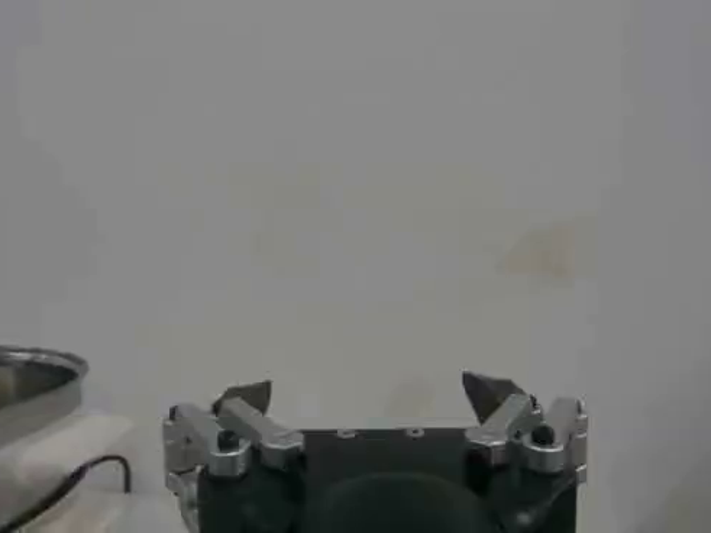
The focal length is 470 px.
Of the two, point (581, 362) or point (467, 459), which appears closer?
point (467, 459)

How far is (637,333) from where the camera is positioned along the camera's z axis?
0.560 metres

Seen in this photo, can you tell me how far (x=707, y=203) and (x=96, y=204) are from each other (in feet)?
2.423

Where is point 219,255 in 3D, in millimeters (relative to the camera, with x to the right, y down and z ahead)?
(-167, -13, 576)

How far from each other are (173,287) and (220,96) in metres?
0.242

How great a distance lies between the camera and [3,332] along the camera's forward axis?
0.608 meters

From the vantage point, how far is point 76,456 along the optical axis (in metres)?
0.285

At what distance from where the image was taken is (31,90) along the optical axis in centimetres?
59.3

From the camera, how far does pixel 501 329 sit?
0.566 metres

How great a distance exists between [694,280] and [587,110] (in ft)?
0.771

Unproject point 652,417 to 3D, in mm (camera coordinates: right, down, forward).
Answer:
(353, 180, 561)

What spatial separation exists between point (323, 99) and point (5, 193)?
43.1cm

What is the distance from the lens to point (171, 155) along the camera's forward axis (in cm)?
57.8

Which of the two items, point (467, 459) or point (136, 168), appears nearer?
point (467, 459)

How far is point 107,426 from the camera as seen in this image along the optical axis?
0.329 metres

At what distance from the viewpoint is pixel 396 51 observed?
564 millimetres

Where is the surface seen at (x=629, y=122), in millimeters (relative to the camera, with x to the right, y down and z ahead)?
(319, -168, 555)

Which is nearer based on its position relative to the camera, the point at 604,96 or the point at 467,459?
the point at 467,459

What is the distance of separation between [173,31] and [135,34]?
1.93 inches

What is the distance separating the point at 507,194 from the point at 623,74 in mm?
192

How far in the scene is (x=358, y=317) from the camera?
56.8 centimetres
